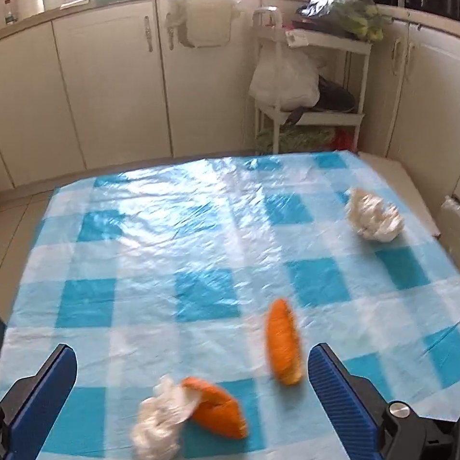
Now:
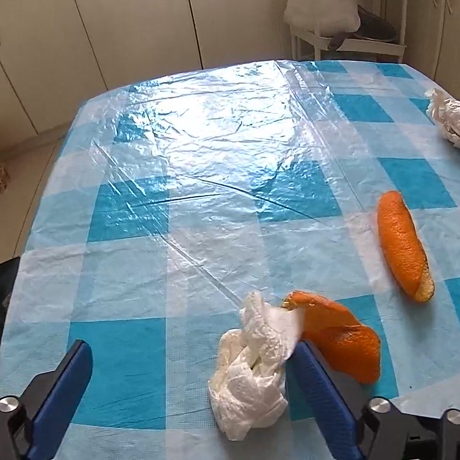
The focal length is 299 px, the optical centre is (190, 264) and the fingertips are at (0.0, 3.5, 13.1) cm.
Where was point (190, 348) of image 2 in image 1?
[121, 408]
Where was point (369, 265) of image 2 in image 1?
[255, 356]
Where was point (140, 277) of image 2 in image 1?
[91, 358]
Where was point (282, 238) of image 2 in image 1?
[191, 335]
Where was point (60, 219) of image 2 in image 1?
[35, 305]
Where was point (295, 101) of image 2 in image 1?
[227, 207]
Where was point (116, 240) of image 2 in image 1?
[76, 328]
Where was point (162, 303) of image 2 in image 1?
[104, 377]
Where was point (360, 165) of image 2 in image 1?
[267, 270]
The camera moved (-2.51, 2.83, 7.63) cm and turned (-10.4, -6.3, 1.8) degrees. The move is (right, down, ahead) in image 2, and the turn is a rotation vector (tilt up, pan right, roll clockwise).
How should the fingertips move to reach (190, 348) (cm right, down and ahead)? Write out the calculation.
In image 1: (121, 408)
Lens distortion: too large to triangulate
Depth: about 14.0 cm
Right of the camera = (x - centre x) * depth / focal length = (190 - 190) * 14.0 / 299 = 0.0 cm
Down from the camera = (y - centre y) * depth / focal length = (348 - 264) * 14.0 / 299 = 3.9 cm
From the fingertips = (right, down, depth) - fingertips = (0.0, 3.9, 14.0) - (0.0, 3.5, 13.1) = (0.0, 0.4, 0.9) cm
Would the fingertips close on that exact spot? maybe
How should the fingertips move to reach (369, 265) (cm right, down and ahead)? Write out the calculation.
In image 1: (255, 356)
Lens distortion: too large to triangulate
Depth: about 14.7 cm
Right of the camera: about 10.1 cm
Down from the camera: about 0.0 cm
From the fingertips = (right, down, depth) - fingertips = (10.1, 0.0, 14.7) - (0.0, 3.5, 13.1) = (10.1, -3.5, 1.6) cm
Would the fingertips close on that exact spot? no
